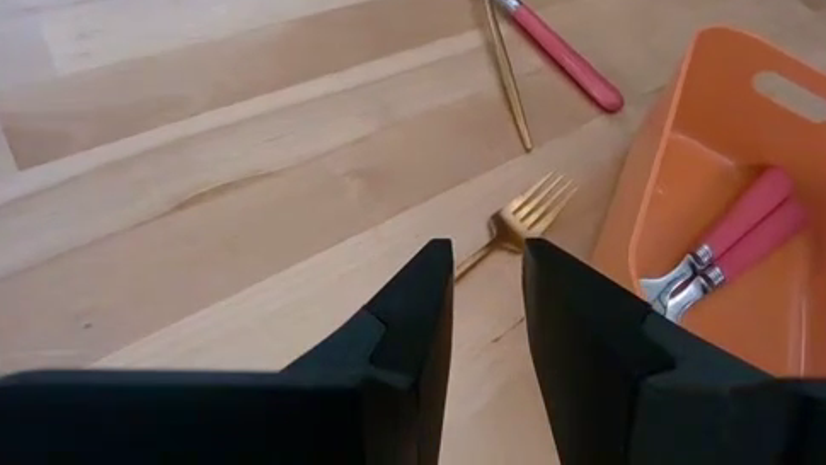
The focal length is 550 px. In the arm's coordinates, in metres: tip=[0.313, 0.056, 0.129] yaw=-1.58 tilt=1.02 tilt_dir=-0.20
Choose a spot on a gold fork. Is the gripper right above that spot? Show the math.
Gold fork: pixel (523, 220)
Spot straight below the gripper: (362, 413)
Error right in the image ~ 0.073 m
Error up in the image ~ 0.095 m
Image right, in the arm's axes = (cos(yaw), sin(yaw)) = (cos(-1.58), sin(-1.58)) = (-0.009, -1.000)
Image up, in the arm's axes = (-sin(yaw), cos(yaw)) = (1.000, -0.009)
Move = error right * image right + error up * image up = 0.073 * (-0.009, -1.000) + 0.095 * (1.000, -0.009) = (0.094, -0.074) m
Goal = tip + move = (0.313, 0.056) + (0.094, -0.074) = (0.407, -0.018) m
Length of the move = sqrt(0.094**2 + (-0.074)**2) = 0.120 m
Lined up (within 0.02 m)? 0.120 >= 0.02, so no
